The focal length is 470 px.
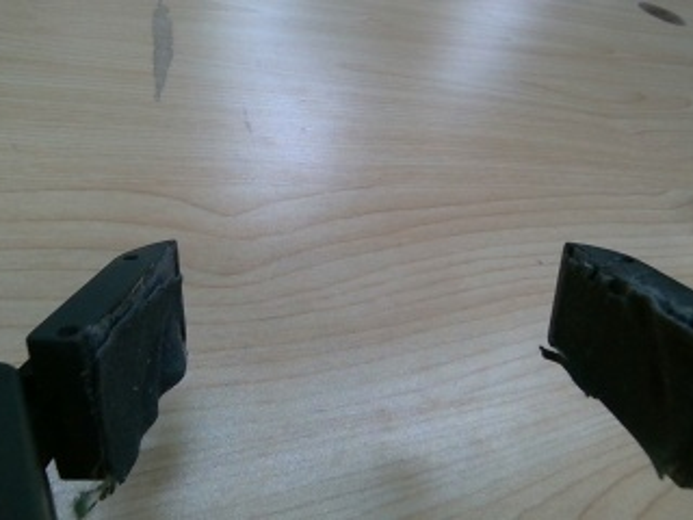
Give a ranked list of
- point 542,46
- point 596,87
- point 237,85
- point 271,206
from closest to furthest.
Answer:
1. point 271,206
2. point 237,85
3. point 596,87
4. point 542,46

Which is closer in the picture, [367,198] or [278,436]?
[278,436]

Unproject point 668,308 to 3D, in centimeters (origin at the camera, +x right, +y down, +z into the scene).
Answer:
(4.8, 0.7, 7.3)

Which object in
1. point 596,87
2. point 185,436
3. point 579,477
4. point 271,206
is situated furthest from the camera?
point 596,87

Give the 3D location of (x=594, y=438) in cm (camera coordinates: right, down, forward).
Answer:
(7.0, 5.0, 13.6)

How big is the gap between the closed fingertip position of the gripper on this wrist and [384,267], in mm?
44

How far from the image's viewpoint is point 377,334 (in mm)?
139

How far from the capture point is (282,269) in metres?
0.145

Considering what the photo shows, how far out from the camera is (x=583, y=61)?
33.5 centimetres

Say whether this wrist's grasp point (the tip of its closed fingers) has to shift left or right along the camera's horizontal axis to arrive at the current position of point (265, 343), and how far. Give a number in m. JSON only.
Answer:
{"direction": "left", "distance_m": 0.025}

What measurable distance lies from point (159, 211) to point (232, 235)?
2.5 centimetres

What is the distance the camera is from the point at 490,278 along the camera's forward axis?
0.168 m

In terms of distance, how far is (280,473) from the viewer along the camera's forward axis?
0.350 feet

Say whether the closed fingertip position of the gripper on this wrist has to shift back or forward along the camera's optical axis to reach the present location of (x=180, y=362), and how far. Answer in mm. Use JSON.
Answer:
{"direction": "back", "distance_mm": 20}

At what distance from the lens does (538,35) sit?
0.347 metres

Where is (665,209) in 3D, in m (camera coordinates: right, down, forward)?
(0.152, -0.024, 0.231)

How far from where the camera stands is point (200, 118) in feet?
0.599

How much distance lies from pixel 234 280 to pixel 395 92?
146 mm

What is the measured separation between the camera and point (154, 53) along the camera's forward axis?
8.03 inches

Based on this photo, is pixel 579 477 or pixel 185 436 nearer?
pixel 185 436

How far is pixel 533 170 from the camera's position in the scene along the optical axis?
8.77 inches

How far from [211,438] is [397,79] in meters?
0.203

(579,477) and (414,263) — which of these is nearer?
(579,477)

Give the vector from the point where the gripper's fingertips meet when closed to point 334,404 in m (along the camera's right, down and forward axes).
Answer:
(-0.006, 0.030, 0.007)

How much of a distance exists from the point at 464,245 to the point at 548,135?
0.374 feet

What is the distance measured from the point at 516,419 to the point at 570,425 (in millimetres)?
17

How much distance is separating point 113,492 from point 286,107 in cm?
16.2
